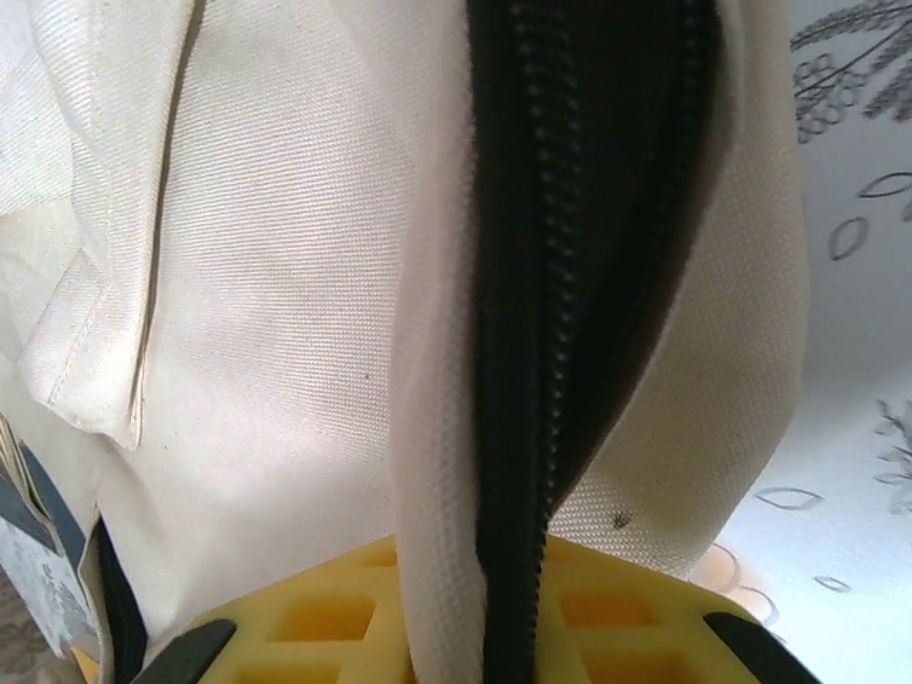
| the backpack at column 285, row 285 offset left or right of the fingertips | left: 4.5 cm |
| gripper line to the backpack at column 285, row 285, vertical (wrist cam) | up: 2.5 cm |
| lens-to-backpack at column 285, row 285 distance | 14.0 cm |
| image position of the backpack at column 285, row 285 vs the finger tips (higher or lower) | higher |
